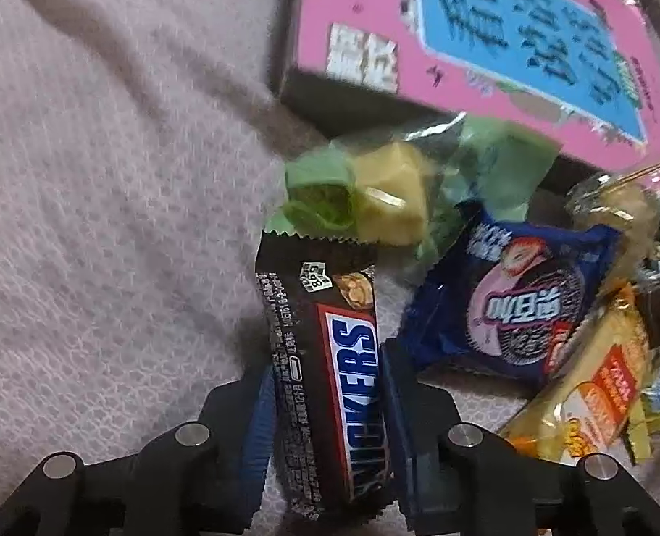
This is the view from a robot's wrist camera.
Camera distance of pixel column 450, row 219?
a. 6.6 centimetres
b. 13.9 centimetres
b

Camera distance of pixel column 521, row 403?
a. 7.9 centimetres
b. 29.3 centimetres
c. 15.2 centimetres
c

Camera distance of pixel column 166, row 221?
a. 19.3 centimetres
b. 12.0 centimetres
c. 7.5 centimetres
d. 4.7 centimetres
b

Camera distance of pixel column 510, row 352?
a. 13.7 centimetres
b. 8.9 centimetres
a

